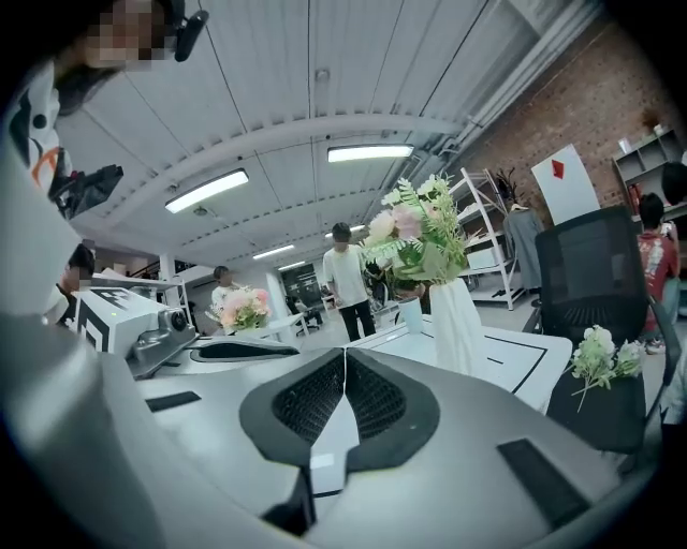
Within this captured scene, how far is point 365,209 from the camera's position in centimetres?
437.6

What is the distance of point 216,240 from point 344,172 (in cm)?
326.7

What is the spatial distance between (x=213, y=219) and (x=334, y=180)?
7.959 feet

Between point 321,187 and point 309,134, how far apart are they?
4.484ft

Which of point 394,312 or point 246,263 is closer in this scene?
point 394,312

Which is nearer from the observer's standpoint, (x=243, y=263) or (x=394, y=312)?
(x=394, y=312)

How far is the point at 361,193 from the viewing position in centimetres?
342.4

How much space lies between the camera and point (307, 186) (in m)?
2.706

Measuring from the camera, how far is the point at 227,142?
1.278 m

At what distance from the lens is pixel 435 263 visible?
0.181 m

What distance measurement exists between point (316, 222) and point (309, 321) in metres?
2.723

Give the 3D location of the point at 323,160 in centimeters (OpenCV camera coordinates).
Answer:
(-30.0, -162.8, 218.6)

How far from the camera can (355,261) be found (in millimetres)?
1650

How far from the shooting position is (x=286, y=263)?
4792mm

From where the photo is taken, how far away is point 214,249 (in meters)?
3.580

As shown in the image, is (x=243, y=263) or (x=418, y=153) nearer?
(x=418, y=153)

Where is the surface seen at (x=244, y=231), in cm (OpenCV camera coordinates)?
(-231.1, -86.3, 340.3)

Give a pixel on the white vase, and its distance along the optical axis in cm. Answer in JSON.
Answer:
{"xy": [456, 323], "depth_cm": 17.8}
